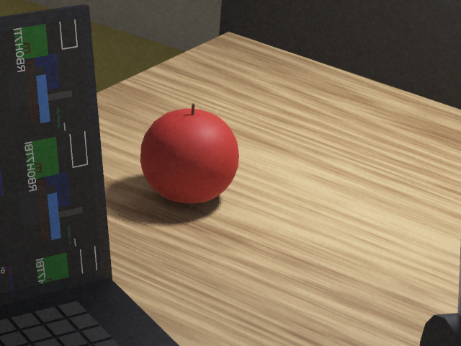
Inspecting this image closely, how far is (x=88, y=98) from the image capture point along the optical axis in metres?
1.198

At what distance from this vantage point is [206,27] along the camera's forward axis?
3690 mm

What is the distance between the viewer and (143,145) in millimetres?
1359

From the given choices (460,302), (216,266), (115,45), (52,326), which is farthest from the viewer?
(115,45)

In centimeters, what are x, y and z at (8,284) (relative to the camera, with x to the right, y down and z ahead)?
(-16.4, 8.2, 118.9)

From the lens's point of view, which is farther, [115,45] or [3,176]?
[115,45]

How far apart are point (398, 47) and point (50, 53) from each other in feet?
1.759

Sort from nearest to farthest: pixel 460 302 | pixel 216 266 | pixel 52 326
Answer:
pixel 460 302
pixel 52 326
pixel 216 266

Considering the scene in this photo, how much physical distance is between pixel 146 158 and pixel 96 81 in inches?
87.62

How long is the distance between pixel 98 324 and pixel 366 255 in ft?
0.850

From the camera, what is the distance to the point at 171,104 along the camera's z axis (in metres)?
1.558

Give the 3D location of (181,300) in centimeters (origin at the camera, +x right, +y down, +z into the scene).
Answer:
(-3.7, 9.8, 123.7)

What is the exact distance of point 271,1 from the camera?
168.9 centimetres

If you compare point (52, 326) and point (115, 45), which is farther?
point (115, 45)

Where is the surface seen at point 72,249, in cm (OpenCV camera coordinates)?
(-11.9, 5.7, 121.3)

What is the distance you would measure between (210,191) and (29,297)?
21.4 centimetres

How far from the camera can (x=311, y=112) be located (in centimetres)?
156.6

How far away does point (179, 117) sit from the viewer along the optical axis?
1.351 m

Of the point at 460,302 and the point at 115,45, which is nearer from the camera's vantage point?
the point at 460,302

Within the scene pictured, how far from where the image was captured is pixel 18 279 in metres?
1.193

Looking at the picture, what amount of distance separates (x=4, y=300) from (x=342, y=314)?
25.8 centimetres

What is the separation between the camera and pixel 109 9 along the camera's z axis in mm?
3825

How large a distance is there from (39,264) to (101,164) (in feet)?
0.290
